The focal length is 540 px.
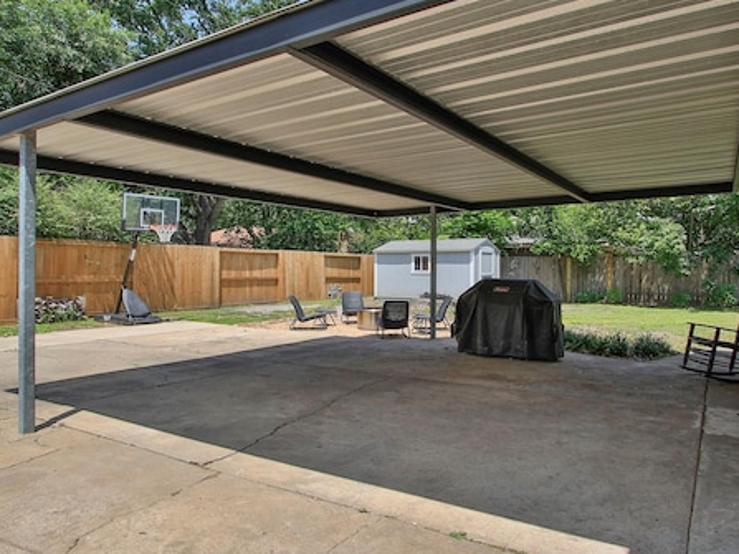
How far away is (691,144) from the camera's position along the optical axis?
5.38m

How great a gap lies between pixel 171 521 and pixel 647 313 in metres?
14.5

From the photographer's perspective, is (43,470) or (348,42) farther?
(43,470)

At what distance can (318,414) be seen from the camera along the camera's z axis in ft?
16.5

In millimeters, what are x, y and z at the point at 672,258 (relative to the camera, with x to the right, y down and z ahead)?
(9439, -573, 16357)

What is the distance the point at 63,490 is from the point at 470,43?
141 inches

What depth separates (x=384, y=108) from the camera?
4319 mm

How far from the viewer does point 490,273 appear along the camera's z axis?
19.8 metres

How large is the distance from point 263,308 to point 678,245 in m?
13.1

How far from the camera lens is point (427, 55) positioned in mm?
3226

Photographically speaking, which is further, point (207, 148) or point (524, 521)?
point (207, 148)

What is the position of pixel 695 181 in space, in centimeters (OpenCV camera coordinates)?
(461, -136, 739)

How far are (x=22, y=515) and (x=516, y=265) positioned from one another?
1886cm

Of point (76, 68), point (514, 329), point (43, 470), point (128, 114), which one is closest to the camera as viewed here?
point (43, 470)

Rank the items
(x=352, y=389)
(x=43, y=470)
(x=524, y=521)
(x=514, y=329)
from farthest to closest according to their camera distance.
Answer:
(x=514, y=329), (x=352, y=389), (x=43, y=470), (x=524, y=521)

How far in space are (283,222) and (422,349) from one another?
810 inches

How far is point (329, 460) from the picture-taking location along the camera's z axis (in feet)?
12.5

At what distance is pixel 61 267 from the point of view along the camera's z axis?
13.0m

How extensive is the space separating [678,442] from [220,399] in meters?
4.22

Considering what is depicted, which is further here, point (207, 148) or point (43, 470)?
point (207, 148)

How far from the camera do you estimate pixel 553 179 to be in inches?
277

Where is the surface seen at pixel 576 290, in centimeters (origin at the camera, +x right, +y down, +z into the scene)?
(727, 46, 1856)

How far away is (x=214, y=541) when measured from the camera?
105 inches
